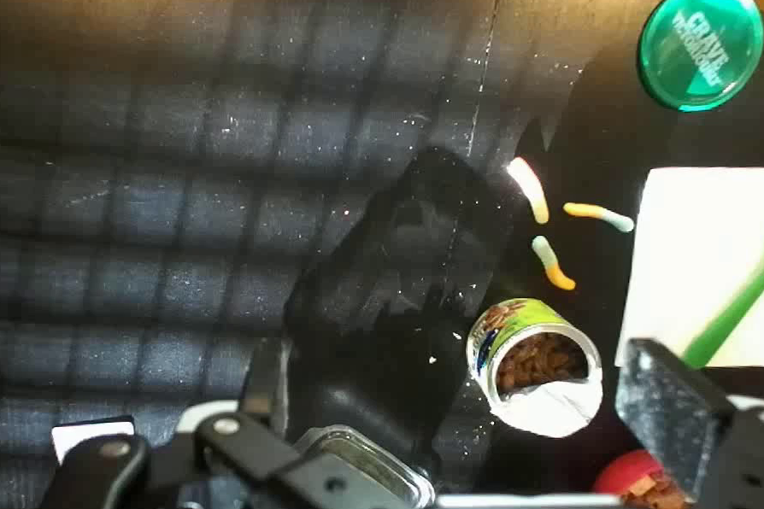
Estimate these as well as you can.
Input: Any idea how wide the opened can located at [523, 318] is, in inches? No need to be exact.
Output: 4 inches
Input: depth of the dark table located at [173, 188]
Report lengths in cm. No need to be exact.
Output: 47 centimetres
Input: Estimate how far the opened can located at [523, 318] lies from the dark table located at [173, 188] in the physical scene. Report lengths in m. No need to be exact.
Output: 0.27 metres
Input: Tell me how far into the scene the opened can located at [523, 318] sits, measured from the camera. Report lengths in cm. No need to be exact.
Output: 46 centimetres
